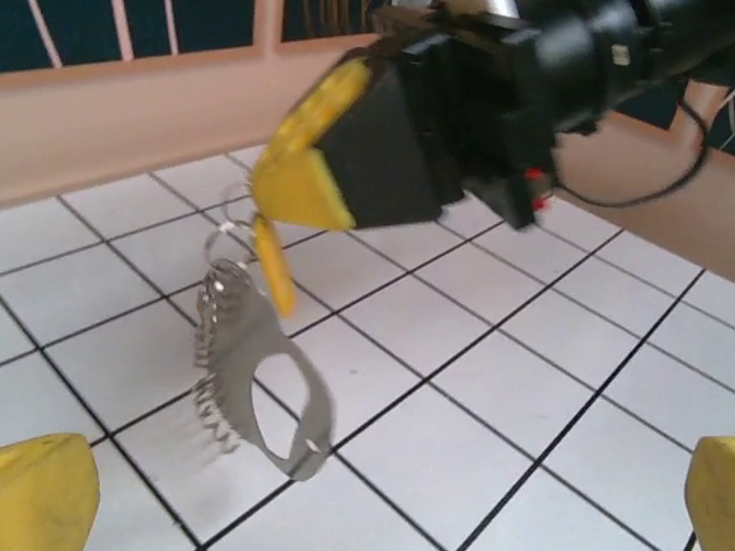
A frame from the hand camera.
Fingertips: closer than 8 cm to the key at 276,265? no
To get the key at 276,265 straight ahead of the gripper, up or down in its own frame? down
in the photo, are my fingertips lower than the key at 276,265 yes
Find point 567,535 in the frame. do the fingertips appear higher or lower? higher
